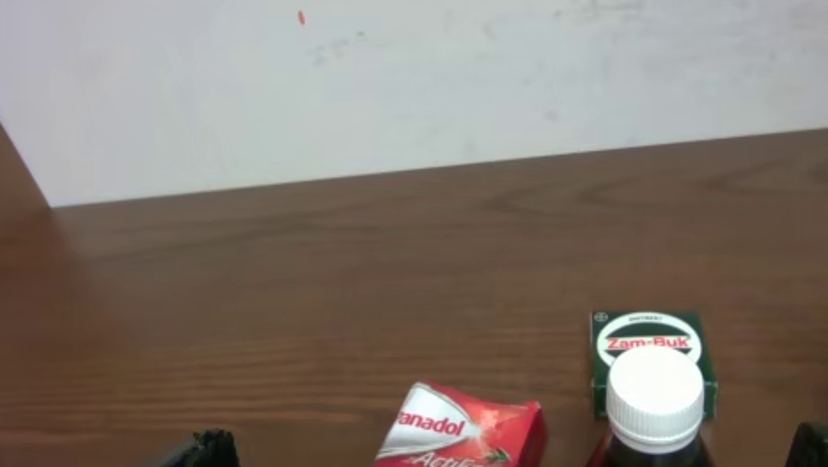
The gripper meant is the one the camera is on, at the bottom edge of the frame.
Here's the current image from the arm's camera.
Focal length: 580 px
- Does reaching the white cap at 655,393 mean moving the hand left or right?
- right
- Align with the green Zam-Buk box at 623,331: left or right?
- right
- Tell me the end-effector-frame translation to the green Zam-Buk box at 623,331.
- right: 7.1 centimeters, then down: 11.3 centimeters, then forward: 20.4 centimeters
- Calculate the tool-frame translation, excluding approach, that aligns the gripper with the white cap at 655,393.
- right: 4.9 centimeters, then down: 4.5 centimeters
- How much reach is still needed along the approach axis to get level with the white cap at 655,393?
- 7.0 centimeters
